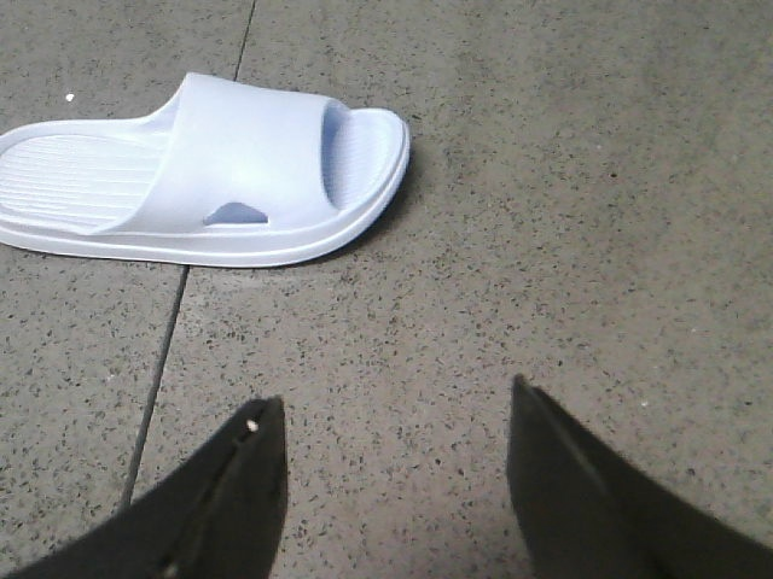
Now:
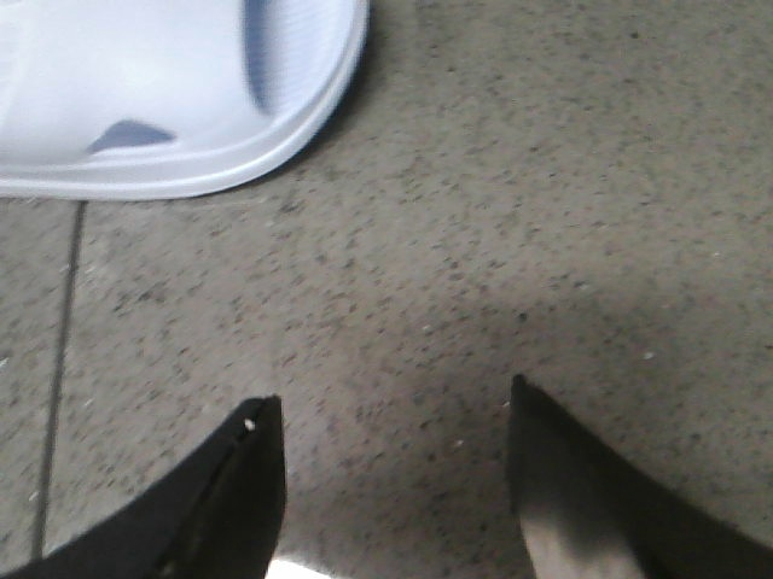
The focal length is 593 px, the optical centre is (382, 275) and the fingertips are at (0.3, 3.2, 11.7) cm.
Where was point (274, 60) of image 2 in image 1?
[341, 173]
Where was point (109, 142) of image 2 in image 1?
[219, 218]
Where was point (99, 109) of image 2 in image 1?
[217, 192]
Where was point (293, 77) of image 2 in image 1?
[354, 185]
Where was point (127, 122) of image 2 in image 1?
[235, 203]
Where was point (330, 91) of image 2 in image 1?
[382, 194]
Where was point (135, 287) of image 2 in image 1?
[223, 328]
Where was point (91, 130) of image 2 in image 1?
[208, 208]
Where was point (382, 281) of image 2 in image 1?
[419, 334]
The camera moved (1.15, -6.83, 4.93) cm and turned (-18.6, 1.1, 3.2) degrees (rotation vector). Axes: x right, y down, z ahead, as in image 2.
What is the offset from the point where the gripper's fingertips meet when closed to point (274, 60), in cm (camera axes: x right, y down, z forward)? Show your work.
Same point in image 1: (341, 173)
Lens distortion: small
With the camera's turn undone = (341, 173) rotated by (18.6, -1.1, -3.2) degrees = (312, -42)
Parallax in y = -42 - 60 = -102 px
Pixels from centre = -42 - 275 = -317 px
Depth = (focal length × move down - pixels from centre × move ahead) / parallax = (593 × (-6.83) - (-317) × 4.93) / (-102) = (-4050.19 - (-1562.81)) / (-102) = -2487.38 / (-102) = 24.4 cm
Right of the camera = (x - centre x) × depth / focal length = (274 - 382) × 24.4 / 593 = -4.4 cm
Down from the camera = (y - centre y) × depth / focal length = (60 - 275) × 24.4 / 593 = -8.8 cm
From the fingertips = (right, down, depth) - fingertips = (-4.4, -8.8, 24.4) - (0.3, 3.2, 11.7) = (-4.7, -12.0, 12.7) cm
Would closing now pinch that exact spot? no
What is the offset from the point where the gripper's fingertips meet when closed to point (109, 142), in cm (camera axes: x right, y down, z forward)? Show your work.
Same point in image 1: (219, 218)
Lens distortion: small
With the camera's turn undone = (219, 218) rotated by (18.6, -1.1, -3.2) degrees = (183, 20)
Parallax in y = 20 - 142 = -122 px
Pixels from centre = 20 - 275 = -255 px
Depth = (focal length × move down - pixels from centre × move ahead) / parallax = (593 × (-6.83) - (-255) × 4.93) / (-122) = (-4050.19 - (-1257.15)) / (-122) = -2793.04 / (-122) = 22.9 cm
Right of the camera = (x - centre x) × depth / focal length = (109 - 382) × 22.9 / 593 = -10.5 cm
Down from the camera = (y - centre y) × depth / focal length = (142 - 275) × 22.9 / 593 = -5.1 cm
From the fingertips = (right, down, depth) - fingertips = (-10.5, -5.1, 22.9) - (0.3, 3.2, 11.7) = (-10.8, -8.3, 11.2) cm
Would closing now pinch that exact spot? no
